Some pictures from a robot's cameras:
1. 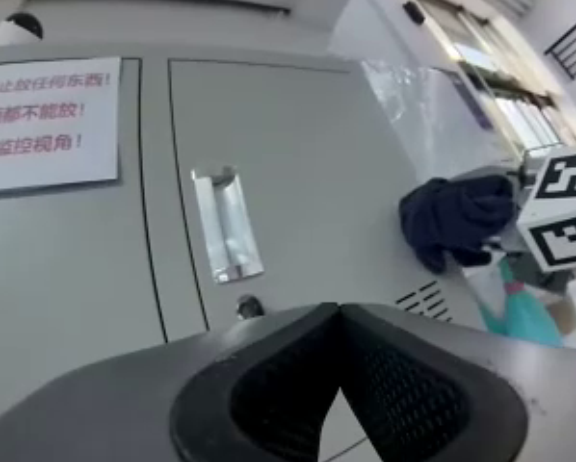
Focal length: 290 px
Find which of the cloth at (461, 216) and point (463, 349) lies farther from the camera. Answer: the cloth at (461, 216)
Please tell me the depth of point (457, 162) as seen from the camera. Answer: about 55 cm
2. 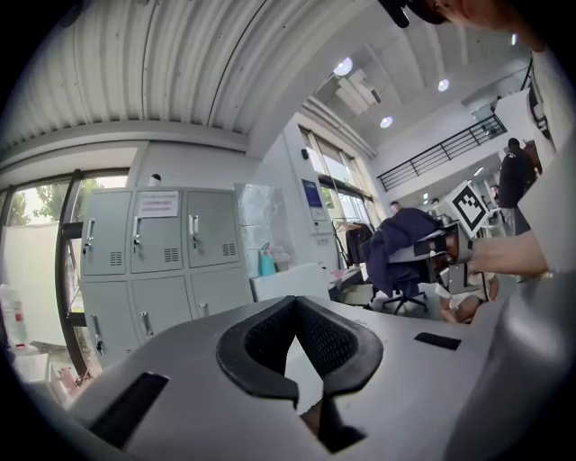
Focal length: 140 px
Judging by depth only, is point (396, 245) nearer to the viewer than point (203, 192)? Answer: yep
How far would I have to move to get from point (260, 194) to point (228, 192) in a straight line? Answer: about 28 cm
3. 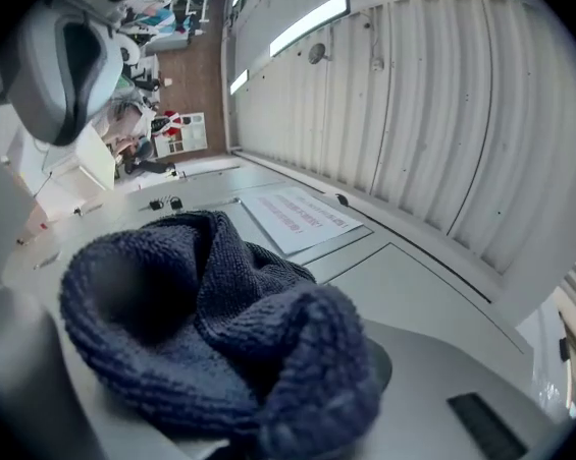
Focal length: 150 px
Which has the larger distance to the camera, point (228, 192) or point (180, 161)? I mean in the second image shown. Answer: point (180, 161)
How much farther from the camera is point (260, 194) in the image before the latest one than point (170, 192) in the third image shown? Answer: 66 cm
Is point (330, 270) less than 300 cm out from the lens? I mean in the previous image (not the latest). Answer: yep
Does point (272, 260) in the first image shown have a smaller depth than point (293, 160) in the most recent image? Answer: yep
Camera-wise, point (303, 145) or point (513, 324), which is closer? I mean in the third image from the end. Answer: point (303, 145)
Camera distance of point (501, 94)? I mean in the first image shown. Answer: about 237 cm
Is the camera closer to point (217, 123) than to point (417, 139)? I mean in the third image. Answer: nope
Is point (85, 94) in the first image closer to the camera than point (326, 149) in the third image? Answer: yep
